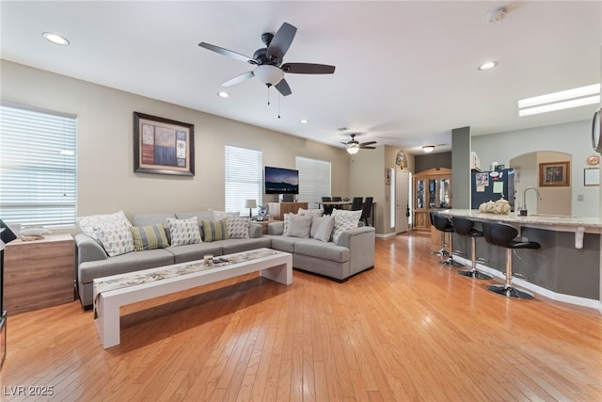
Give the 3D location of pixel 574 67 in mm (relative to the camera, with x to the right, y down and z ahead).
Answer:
(3422, -1673, 3113)

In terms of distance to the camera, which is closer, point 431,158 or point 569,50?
point 569,50

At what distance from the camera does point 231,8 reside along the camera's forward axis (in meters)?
2.13

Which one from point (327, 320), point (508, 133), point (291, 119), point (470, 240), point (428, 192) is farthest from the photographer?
point (428, 192)

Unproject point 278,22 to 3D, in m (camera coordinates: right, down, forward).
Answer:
(-0.20, -1.65, 2.29)

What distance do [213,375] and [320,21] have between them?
3.02 meters

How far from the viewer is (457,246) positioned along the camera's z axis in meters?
4.68

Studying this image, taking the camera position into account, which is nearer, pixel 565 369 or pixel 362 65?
pixel 565 369

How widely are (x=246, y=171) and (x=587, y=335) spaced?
17.5ft

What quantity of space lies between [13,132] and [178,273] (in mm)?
2753

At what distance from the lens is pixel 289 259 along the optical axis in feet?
11.4

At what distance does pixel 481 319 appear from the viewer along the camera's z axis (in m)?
2.52

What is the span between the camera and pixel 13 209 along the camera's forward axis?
3.03 m

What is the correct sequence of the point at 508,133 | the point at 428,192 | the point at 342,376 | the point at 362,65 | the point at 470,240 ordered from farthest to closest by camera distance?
the point at 428,192 → the point at 508,133 → the point at 470,240 → the point at 362,65 → the point at 342,376

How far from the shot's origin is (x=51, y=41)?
2.60 meters

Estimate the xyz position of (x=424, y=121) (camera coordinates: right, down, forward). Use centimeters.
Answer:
(263, -168, 529)

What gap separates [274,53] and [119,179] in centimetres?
308

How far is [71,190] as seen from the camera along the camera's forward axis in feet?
11.2

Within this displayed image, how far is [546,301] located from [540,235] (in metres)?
0.78

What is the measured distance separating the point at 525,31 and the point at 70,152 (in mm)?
5521

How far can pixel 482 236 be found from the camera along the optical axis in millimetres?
3715

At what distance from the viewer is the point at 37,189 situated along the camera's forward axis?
10.4 ft

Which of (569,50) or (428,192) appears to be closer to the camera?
(569,50)
